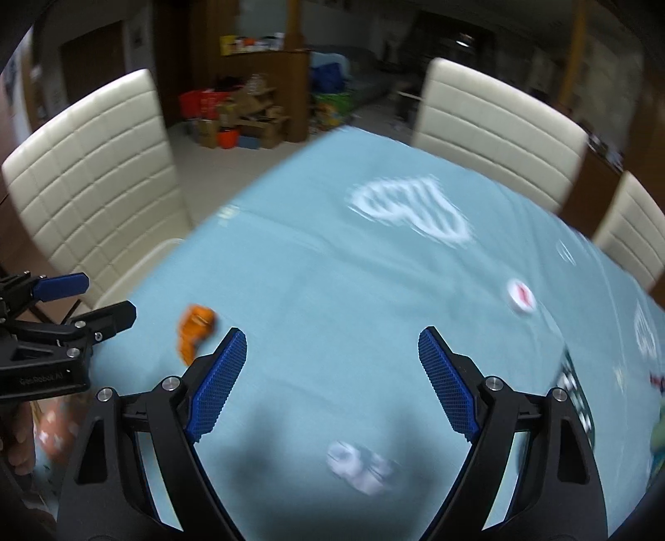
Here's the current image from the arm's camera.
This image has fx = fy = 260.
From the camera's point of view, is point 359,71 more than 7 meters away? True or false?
false
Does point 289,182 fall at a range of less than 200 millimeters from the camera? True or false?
false
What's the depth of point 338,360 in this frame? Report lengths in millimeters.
189 millimeters
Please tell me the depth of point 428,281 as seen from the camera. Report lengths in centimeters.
24.4 centimeters
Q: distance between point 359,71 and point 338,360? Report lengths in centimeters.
471.5 centimeters
